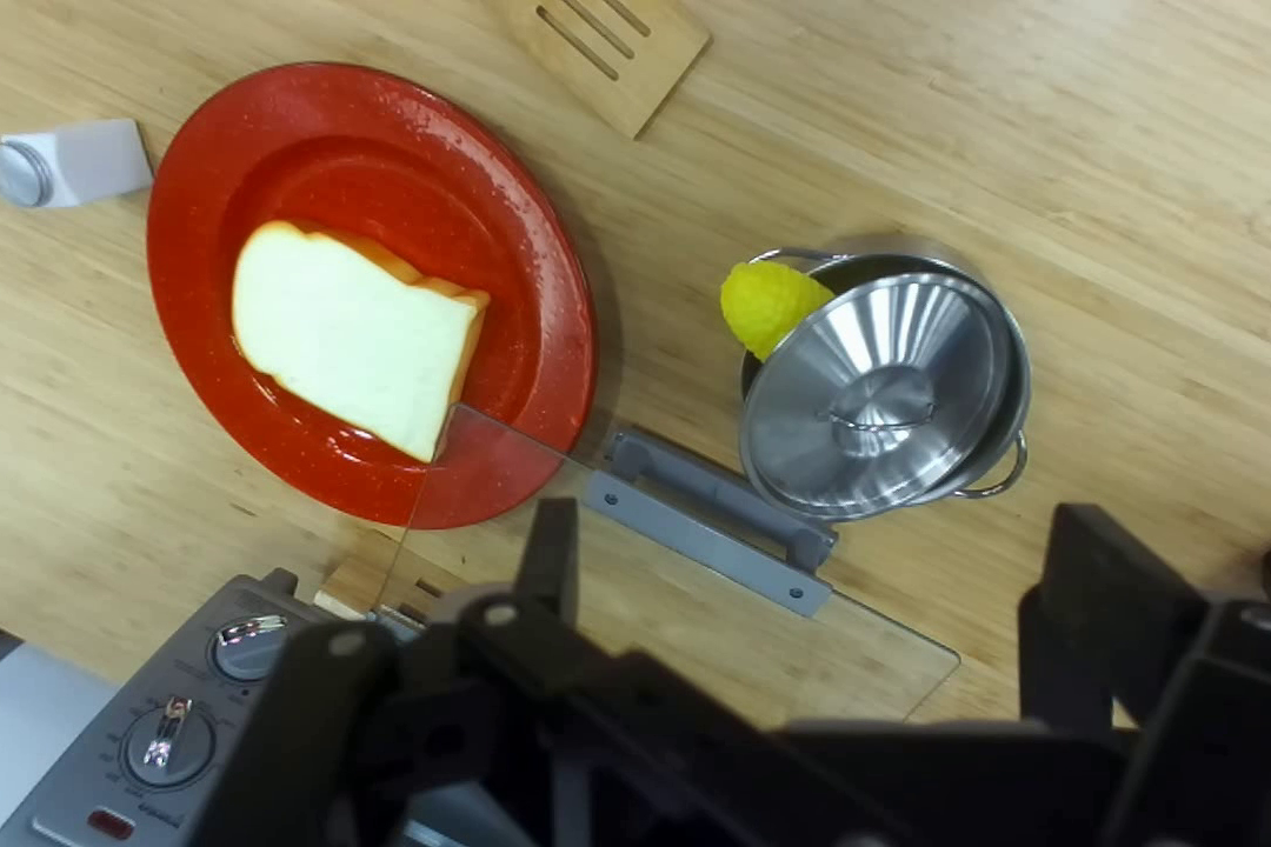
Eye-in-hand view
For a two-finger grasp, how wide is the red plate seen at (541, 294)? Around 25.9 centimetres
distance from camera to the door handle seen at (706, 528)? Around 42.1 centimetres
